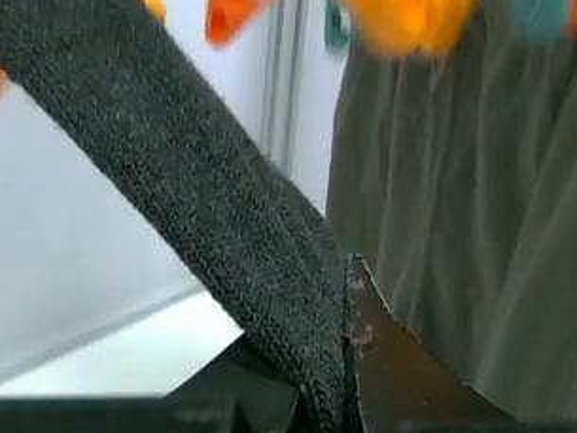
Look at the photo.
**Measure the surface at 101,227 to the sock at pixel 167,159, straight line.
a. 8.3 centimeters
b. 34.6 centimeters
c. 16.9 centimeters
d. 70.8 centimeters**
d

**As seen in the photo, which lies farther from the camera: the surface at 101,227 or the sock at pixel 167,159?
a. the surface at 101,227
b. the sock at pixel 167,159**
a

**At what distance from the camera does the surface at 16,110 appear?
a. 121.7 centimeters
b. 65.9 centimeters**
b

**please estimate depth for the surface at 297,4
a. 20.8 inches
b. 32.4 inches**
b

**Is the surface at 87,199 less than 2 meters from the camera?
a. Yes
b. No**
a

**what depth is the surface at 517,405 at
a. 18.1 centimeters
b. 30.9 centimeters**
b

